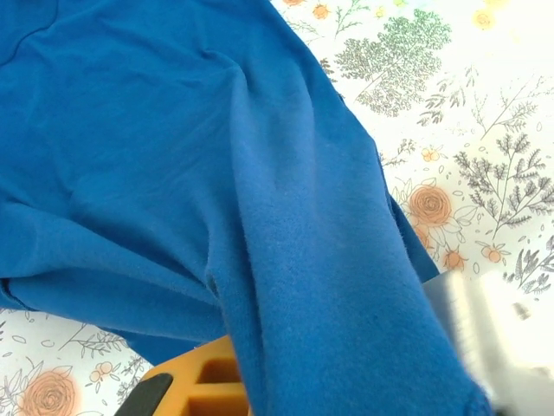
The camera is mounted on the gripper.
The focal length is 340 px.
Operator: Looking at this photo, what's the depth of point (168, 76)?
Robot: approximately 13.7 in
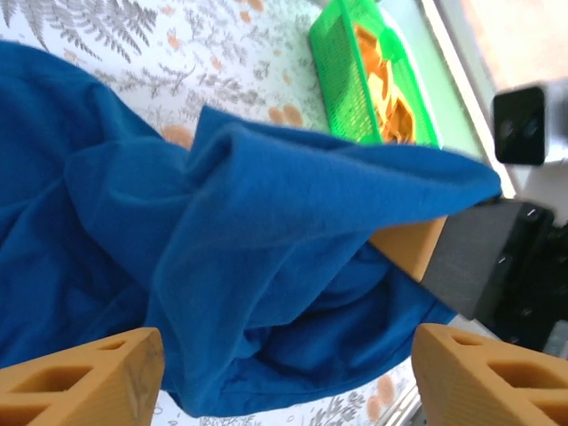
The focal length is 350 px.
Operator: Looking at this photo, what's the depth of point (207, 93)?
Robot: approximately 16.0 in
